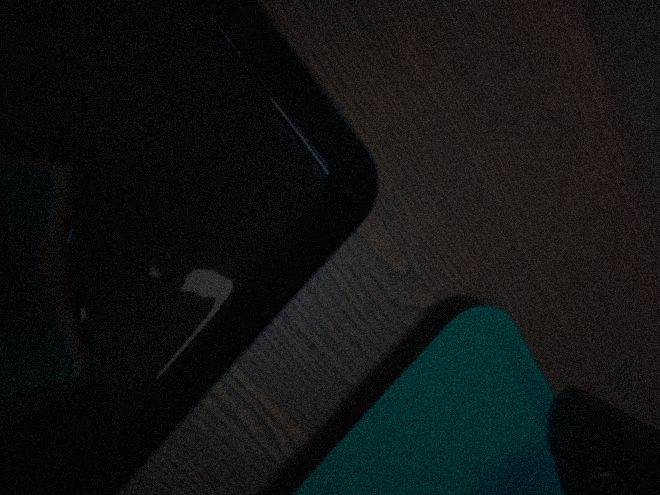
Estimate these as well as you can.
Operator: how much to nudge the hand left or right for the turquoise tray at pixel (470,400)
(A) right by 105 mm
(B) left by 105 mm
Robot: A
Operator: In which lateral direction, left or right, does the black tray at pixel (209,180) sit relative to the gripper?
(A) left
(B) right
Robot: A
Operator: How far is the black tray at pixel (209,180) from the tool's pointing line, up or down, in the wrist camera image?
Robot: Up by 4 mm.
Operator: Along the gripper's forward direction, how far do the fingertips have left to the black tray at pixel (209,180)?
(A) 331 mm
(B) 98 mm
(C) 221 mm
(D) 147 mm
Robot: D
